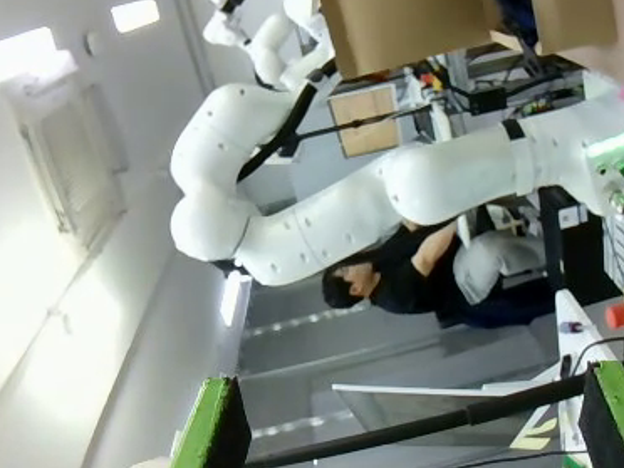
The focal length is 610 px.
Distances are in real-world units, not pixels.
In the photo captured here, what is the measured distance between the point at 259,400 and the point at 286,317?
0.84m

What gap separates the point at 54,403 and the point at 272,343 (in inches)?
95.49

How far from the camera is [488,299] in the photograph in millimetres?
3070

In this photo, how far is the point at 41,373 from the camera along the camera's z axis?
2265 millimetres

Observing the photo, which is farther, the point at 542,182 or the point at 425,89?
the point at 425,89

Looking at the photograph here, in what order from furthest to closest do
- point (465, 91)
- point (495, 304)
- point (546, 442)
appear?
point (495, 304), point (465, 91), point (546, 442)

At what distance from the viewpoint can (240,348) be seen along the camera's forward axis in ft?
14.96

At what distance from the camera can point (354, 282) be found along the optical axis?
321.6 centimetres

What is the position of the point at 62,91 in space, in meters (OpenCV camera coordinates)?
(-1.296, -0.724, 2.928)

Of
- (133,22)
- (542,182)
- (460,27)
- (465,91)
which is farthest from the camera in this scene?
(133,22)

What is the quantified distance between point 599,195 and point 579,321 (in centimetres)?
28.0

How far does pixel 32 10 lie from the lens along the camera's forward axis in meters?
2.75

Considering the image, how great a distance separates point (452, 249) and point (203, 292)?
78.05 inches

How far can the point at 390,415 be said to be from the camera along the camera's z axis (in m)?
1.02

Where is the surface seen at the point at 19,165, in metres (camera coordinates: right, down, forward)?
(-1.278, -0.292, 2.448)

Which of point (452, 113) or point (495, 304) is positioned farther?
point (495, 304)

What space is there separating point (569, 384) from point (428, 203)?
0.34 meters

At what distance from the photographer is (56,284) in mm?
2533

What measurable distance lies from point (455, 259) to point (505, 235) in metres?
0.29

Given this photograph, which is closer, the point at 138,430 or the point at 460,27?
the point at 460,27

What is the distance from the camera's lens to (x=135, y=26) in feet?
13.30

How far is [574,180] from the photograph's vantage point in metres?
0.86

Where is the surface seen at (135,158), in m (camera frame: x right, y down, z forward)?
(-1.100, -0.461, 3.669)
